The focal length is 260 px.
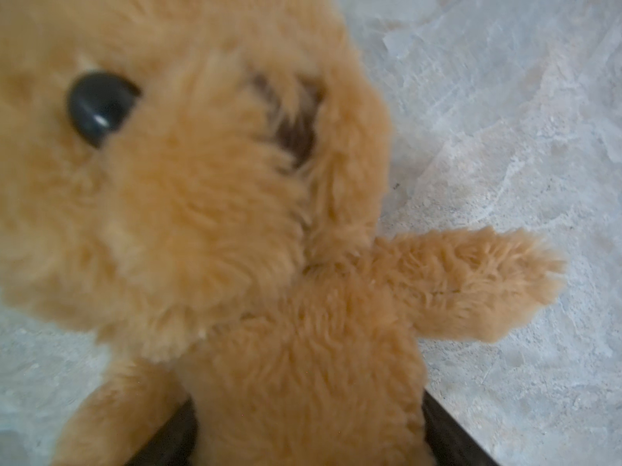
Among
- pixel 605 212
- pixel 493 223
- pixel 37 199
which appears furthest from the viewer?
pixel 605 212

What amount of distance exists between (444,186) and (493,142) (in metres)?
0.044

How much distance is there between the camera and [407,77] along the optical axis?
15.5cm

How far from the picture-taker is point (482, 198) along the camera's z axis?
168 mm

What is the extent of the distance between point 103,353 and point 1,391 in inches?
1.74

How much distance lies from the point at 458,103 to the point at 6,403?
0.276m

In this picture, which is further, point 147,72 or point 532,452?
point 532,452

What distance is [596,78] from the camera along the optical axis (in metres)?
0.186

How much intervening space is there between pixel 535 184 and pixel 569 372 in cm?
13.3

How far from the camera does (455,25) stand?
161 mm

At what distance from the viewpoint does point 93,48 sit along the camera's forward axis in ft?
0.195

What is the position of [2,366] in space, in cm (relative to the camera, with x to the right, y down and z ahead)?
(-14.0, 5.7, 11.3)

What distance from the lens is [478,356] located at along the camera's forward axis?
0.556 feet

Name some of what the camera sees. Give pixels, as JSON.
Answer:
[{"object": "teddy bear", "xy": [231, 202]}]

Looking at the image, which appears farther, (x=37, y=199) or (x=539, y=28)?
(x=539, y=28)

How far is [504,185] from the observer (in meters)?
0.172

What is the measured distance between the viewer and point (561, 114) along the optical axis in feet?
0.593

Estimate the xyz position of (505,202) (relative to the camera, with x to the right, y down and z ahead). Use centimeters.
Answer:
(12.7, -1.8, 17.2)
